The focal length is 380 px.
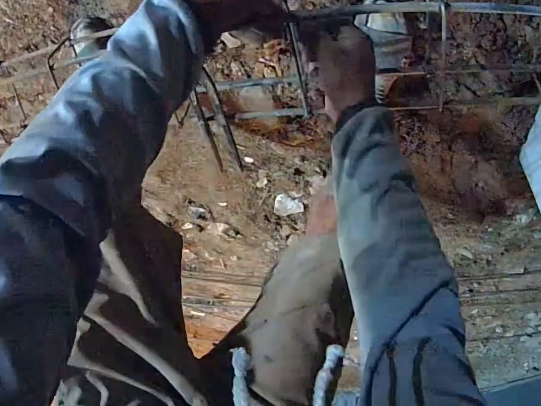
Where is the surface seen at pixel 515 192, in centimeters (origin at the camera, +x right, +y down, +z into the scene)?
(73.2, -0.2, 95.7)

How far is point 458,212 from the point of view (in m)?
1.06

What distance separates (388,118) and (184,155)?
2.390ft

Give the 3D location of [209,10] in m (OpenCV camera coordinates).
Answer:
(-0.046, -0.151, 0.269)

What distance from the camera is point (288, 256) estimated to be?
0.58m

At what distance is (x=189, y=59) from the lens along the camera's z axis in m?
0.27

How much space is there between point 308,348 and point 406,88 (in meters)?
0.55

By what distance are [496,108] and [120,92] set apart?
31.07 inches

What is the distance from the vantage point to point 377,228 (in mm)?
328

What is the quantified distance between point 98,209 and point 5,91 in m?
0.88

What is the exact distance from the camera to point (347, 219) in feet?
1.17

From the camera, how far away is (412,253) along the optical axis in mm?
309

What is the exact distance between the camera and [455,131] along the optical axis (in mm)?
805

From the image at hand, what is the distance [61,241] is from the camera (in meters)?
0.20

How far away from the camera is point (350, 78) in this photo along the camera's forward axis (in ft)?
1.14

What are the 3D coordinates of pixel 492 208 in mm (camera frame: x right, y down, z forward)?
(689, 41, 1032)

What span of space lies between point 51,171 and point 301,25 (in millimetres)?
296
